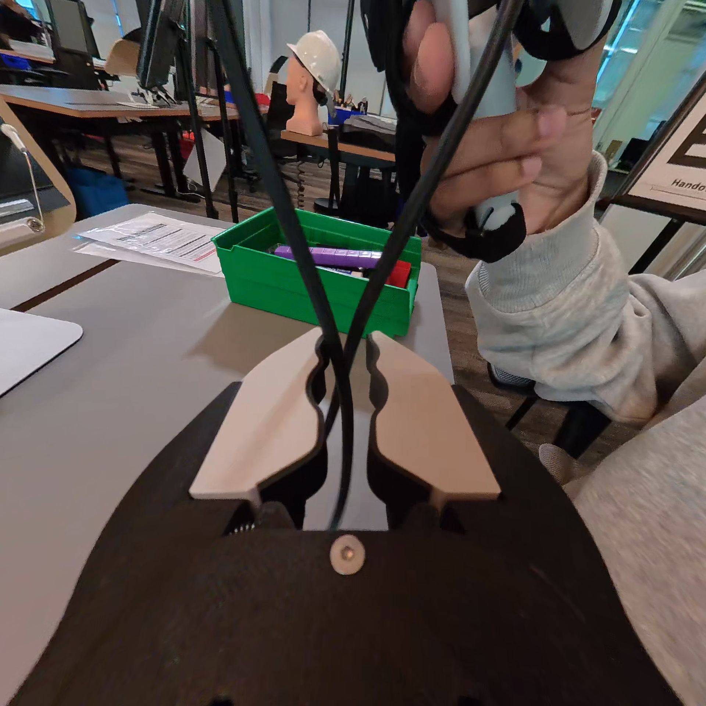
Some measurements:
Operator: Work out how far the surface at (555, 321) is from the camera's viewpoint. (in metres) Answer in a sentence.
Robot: The estimated depth of the surface at (555, 321) from the camera is 0.233 metres.
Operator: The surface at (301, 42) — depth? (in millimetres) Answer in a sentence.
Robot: The distance from the camera to the surface at (301, 42) is 1338 millimetres.
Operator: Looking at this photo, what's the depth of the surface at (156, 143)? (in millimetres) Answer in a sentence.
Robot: From where the picture was taken, the surface at (156, 143) is about 2511 millimetres away.
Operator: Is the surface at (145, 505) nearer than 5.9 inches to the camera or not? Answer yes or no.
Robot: Yes
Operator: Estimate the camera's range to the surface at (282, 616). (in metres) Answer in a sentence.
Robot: Along the camera's viewing axis, the surface at (282, 616) is 0.043 metres out.
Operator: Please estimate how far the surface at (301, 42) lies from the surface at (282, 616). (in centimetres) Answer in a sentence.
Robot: Measured point to point, the surface at (301, 42) and the surface at (282, 616) are 194.8 centimetres apart.
